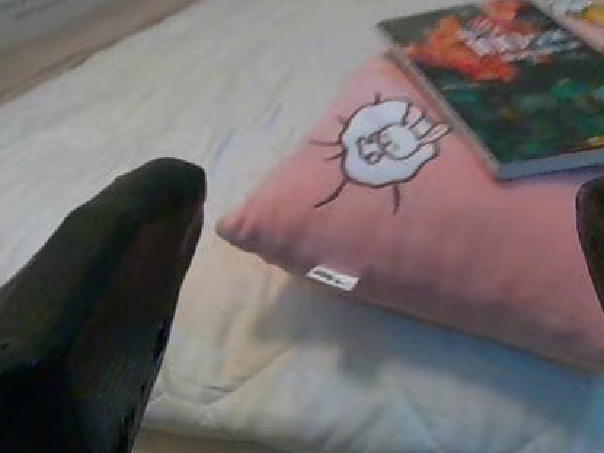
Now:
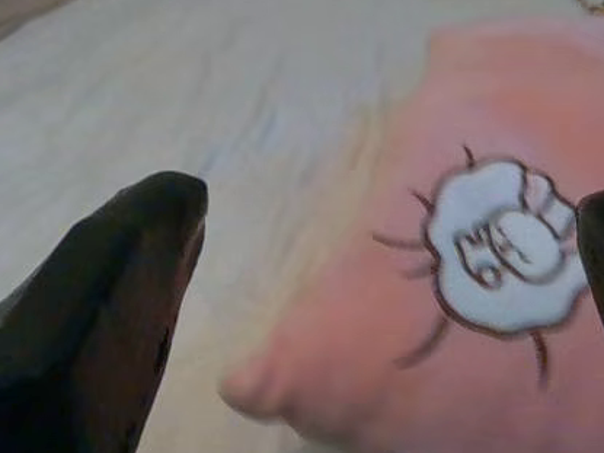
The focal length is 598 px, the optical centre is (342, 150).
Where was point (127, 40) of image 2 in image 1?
[172, 63]
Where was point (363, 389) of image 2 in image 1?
[295, 222]
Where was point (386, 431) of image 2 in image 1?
[308, 245]
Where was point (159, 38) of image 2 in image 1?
[197, 60]
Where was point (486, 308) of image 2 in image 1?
[369, 173]
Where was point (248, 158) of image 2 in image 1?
[259, 138]
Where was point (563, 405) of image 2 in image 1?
[406, 220]
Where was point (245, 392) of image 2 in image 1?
[229, 229]
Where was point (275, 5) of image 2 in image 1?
[293, 30]
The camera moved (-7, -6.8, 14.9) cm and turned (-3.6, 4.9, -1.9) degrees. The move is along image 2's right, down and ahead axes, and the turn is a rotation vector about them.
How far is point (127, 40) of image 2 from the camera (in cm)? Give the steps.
Same point in image 1: (172, 63)
Lens distortion: small
With the camera's turn undone = (172, 63) rotated by (3.6, -4.9, 1.9) degrees = (117, 14)
Parallax in y = 14 - 40 = -26 px
Pixels from centre = 14 - 150 = -136 px
Depth = (focal length * move down - pixels from centre * move ahead) / parallax = (598 * (-6.8) - (-136) * 14.9) / (-26) = (-4066.4 - (-2026.4)) / (-26) = -2040 / (-26) = 78.5 cm
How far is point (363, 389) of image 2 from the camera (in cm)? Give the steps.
Same point in image 1: (295, 222)
Lens distortion: small
With the camera's turn undone = (295, 222) rotated by (3.6, -4.9, 1.9) degrees = (242, 182)
Parallax in y = 182 - 389 = -207 px
Pixels from centre = 182 - 150 = 32 px
Depth = (focal length * move down - pixels from centre * move ahead) / parallax = (598 * (-6.8) - 32 * 14.9) / (-207) = (-4066.4 - 476.8) / (-207) = -4543.2 / (-207) = 21.9 cm
